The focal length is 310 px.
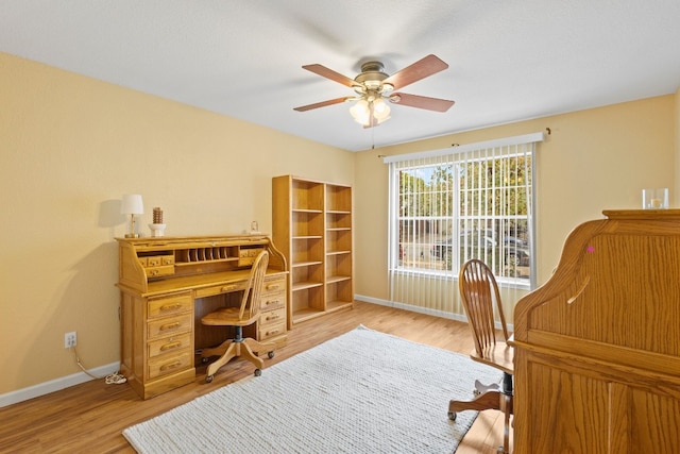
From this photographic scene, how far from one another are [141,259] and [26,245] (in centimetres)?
77

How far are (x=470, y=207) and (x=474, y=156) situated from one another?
68cm

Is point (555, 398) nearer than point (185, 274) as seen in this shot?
Yes

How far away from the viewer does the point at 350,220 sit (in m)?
4.90

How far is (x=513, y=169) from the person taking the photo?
12.5ft

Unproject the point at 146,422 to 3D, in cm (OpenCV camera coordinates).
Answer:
(-131, 132, 207)

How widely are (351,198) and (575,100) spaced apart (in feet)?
9.65

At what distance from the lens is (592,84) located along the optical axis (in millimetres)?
2764

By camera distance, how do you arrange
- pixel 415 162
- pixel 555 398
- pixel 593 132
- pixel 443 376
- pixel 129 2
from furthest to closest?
pixel 415 162 > pixel 593 132 > pixel 443 376 > pixel 129 2 > pixel 555 398

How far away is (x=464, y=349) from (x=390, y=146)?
3182mm

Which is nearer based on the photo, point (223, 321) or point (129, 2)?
point (129, 2)

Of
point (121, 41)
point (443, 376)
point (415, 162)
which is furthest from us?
point (415, 162)

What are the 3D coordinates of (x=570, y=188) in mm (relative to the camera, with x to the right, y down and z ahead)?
(2592, -431, 3467)

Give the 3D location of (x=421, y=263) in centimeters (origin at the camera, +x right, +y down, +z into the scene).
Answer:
(124, 55, 468)

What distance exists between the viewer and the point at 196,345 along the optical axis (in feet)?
10.5

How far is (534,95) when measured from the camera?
3.00 metres

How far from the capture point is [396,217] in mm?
4930

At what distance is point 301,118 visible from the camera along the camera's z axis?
3.70 m

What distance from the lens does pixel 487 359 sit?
1.86 meters

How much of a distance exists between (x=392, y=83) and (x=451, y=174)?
8.02ft

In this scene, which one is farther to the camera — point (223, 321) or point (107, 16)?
point (223, 321)

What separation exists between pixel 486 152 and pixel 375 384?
3.12 meters

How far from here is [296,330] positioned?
152 inches
